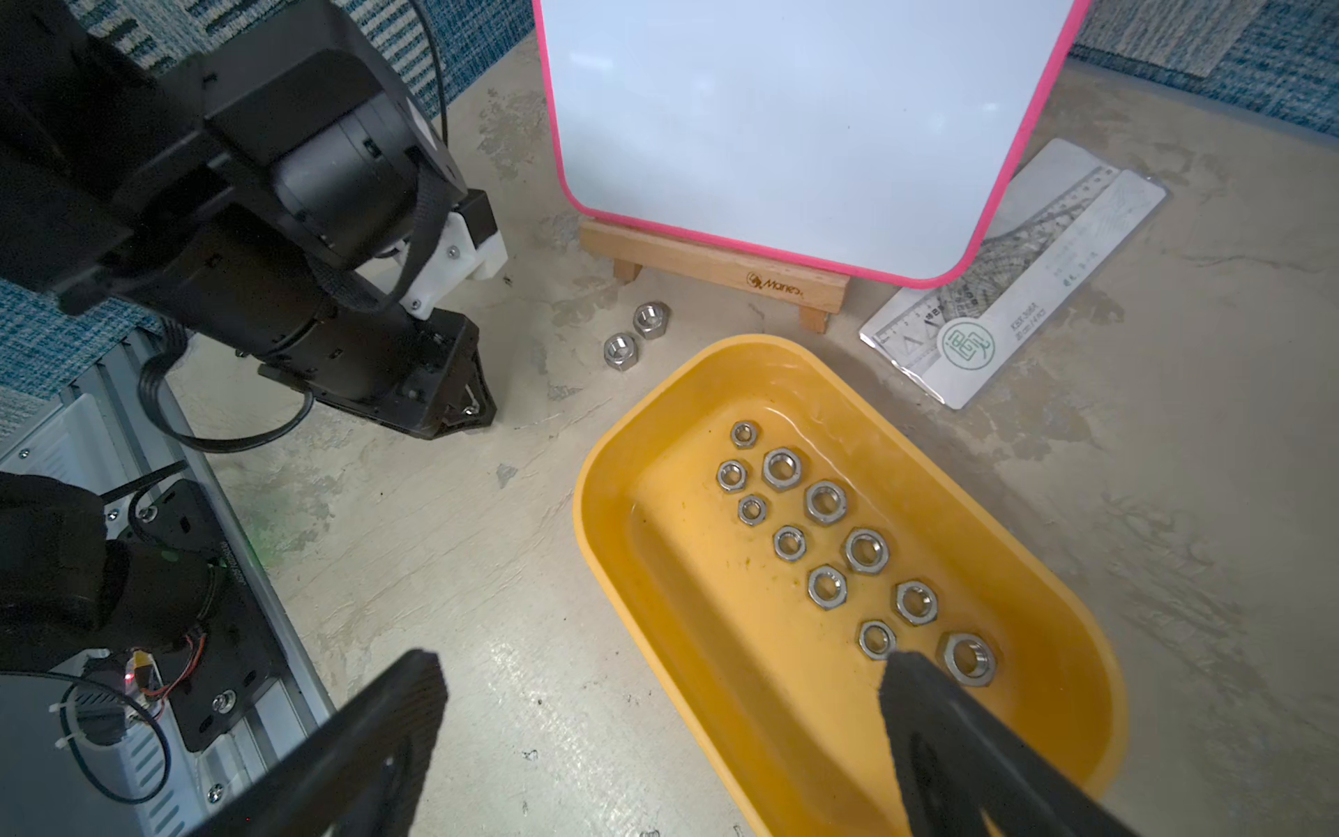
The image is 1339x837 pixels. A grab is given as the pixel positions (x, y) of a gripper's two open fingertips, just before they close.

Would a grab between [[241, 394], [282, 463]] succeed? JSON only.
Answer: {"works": false, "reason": "misses"}

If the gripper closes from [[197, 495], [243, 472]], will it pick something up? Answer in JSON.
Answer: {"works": false, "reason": "misses"}

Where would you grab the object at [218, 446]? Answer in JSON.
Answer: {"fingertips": [[215, 469], [305, 386]]}

